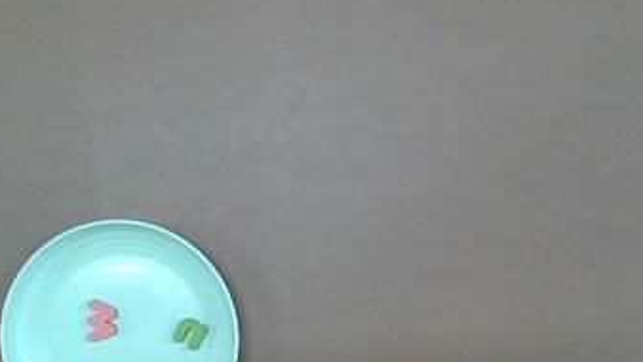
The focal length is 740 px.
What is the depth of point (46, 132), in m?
0.630
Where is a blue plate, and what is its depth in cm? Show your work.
Location: (118, 311)
Edges: (0, 339), (238, 339)
Apparent span = 238 - 0 = 238 px
Real span ≈ 19.8 cm
Distance = focal length * real span / apparent span = 740 * 19.8 / 238 = 61.6 cm
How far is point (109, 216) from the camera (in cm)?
63.3
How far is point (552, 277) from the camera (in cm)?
63.4
